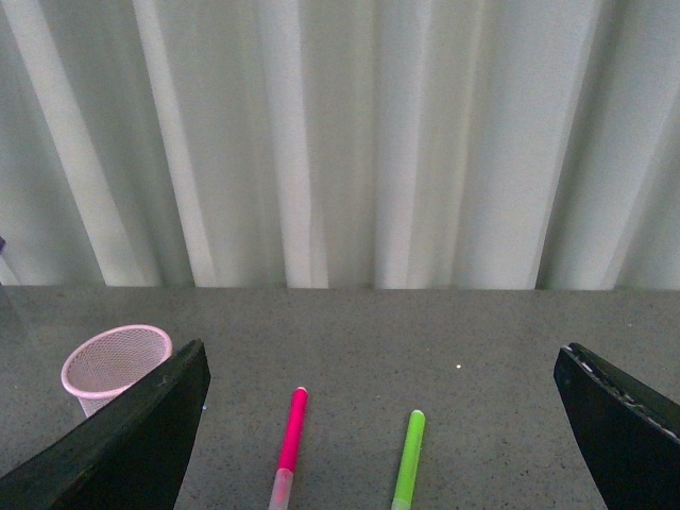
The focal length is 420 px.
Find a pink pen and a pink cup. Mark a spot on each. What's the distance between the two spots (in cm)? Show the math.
Pink pen: at (289, 434), depth ~ 40.6 cm
Pink cup: at (115, 362), depth ~ 41.6 cm
Gap across the image ~ 18.6 cm
Depth gap = 41.6 - 40.6 = 1.0 cm
Straight-line distance = sqrt(gap across the image**2 + depth gap**2) = sqrt(18.6**2 + 1.0**2) = 18.6 cm
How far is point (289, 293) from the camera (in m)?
0.643
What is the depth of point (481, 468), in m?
0.387
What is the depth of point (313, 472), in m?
0.387
